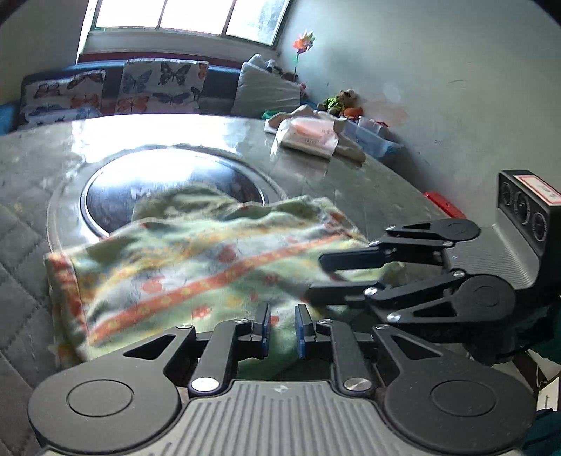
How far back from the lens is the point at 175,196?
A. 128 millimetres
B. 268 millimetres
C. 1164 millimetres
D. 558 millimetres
B
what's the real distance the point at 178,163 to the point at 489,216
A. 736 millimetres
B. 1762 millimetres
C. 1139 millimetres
B
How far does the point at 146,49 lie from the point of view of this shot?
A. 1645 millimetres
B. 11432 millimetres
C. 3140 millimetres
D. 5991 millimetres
A
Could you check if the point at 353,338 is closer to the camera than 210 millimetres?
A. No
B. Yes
B
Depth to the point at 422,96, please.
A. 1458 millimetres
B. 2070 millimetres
A
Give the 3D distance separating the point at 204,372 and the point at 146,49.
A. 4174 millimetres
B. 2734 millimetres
B
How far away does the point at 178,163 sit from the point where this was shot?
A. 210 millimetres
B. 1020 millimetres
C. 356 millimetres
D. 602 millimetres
C
